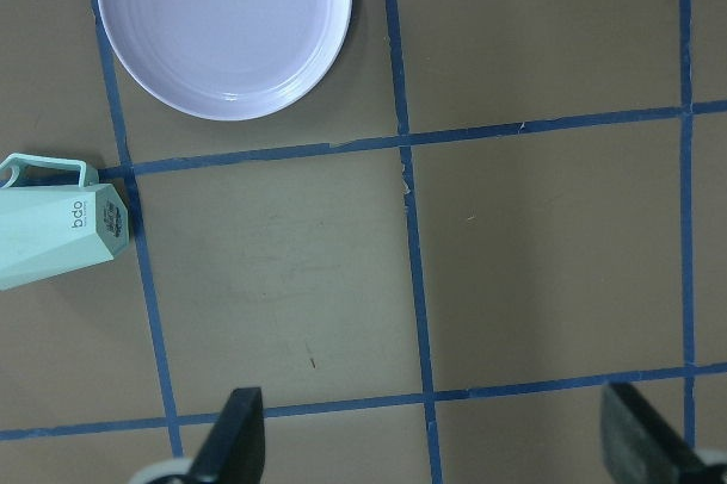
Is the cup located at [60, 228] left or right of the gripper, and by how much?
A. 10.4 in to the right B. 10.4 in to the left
B
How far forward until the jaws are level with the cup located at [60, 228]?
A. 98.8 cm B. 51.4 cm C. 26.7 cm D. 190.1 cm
C
